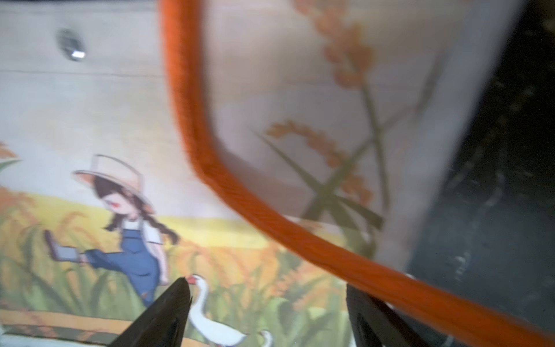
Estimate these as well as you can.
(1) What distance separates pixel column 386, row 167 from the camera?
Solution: around 10.0cm
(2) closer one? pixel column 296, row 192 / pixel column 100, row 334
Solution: pixel column 296, row 192
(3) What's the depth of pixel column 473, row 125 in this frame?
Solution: around 9.4cm
